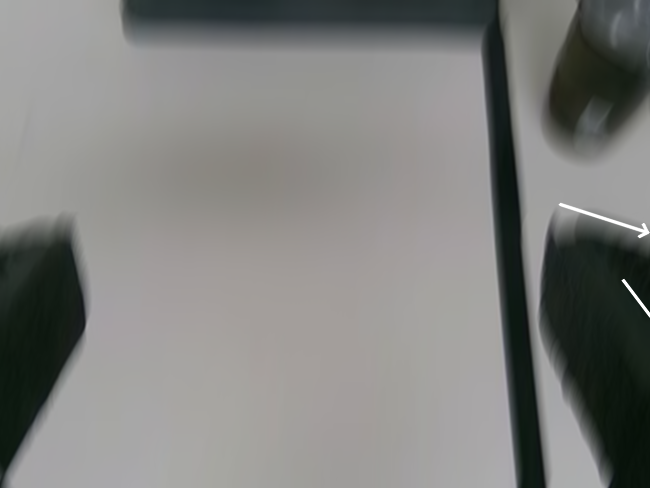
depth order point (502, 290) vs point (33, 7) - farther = point (33, 7)
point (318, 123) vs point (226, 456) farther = point (318, 123)
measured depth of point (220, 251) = 47.3 cm
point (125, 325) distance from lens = 45.5 cm
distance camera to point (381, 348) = 44.4 cm
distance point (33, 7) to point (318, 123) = 26.5 cm
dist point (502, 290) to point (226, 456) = 20.9 cm
